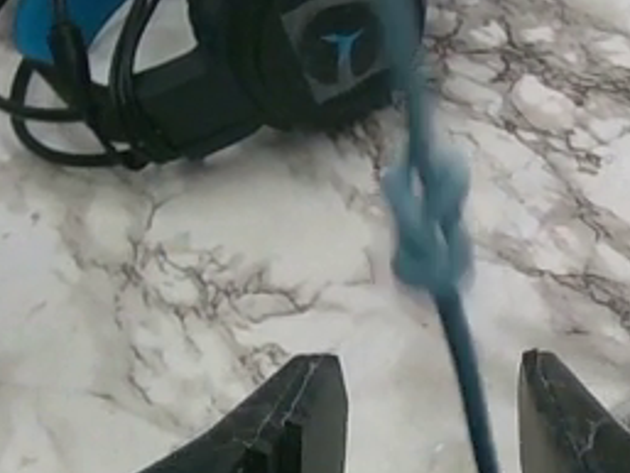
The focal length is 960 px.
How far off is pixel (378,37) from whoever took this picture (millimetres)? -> Approximately 403 millimetres.
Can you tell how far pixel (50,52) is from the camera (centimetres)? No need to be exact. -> Approximately 45 centimetres.
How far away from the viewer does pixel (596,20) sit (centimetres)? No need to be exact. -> Approximately 45 centimetres.
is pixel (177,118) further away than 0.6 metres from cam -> Nope.
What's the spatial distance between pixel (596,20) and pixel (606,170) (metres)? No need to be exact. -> Approximately 0.10 metres.
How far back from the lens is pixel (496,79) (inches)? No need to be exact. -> Approximately 17 inches.
